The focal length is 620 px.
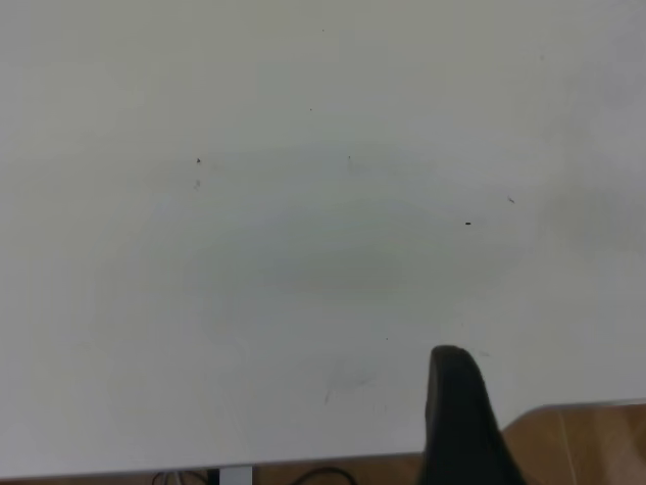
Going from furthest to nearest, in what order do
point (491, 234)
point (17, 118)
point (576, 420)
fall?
point (17, 118), point (491, 234), point (576, 420)

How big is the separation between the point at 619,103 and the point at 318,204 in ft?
0.83

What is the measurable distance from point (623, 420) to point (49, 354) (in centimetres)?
38.5

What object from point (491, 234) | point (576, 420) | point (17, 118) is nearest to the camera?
point (576, 420)

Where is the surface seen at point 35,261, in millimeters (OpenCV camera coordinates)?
(-210, 14, 462)

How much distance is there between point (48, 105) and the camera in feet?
1.70

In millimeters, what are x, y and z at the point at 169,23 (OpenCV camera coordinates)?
(-132, -189, 547)

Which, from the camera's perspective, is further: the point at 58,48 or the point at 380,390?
the point at 58,48

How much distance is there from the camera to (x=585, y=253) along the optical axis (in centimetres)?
44.8

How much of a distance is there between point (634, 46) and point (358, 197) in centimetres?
26.7

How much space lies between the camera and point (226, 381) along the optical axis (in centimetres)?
42.1

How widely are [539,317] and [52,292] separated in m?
0.34

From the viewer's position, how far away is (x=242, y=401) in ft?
1.36

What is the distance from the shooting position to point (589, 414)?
40.7 cm

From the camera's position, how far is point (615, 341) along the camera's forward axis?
42.3cm

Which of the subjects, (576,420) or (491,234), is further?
(491,234)

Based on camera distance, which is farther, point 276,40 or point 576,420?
point 276,40

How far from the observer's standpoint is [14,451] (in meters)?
0.41

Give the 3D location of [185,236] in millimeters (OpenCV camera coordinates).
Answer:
(-102, -5, 466)

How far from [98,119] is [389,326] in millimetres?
286

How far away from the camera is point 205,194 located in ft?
1.57

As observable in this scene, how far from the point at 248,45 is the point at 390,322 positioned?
268 millimetres

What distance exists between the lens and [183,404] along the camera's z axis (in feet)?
1.37
